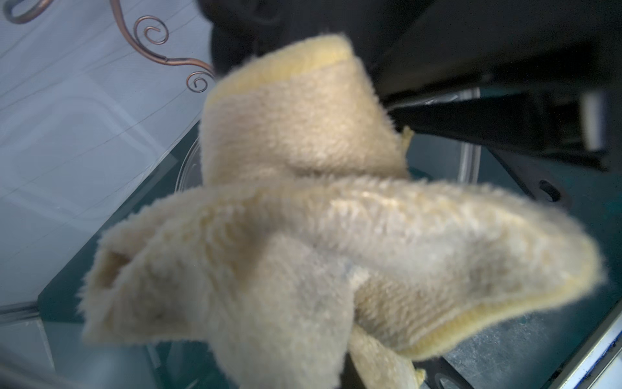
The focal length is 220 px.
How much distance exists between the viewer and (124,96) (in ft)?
1.366

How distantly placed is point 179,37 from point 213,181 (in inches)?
19.43

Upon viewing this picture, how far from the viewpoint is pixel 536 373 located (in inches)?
10.60

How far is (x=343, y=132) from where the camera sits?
57 mm

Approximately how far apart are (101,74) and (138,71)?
5.4cm

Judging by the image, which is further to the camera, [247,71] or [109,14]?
[109,14]

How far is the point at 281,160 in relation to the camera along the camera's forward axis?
5.8 cm

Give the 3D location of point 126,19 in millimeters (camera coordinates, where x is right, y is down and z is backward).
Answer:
(-297, -260, -355)

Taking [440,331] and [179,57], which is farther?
[179,57]

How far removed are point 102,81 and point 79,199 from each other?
258mm

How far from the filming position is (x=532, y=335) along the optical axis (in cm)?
27.8

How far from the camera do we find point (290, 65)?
5.7cm

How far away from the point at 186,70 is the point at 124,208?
1.148 feet

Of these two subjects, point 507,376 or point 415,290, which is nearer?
point 415,290

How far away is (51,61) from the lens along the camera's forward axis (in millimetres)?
330

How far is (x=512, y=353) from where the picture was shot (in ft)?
0.918

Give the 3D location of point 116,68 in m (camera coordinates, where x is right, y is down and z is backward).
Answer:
(-0.340, -0.199, -0.383)

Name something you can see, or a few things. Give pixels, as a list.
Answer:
- cloth (302, 235)
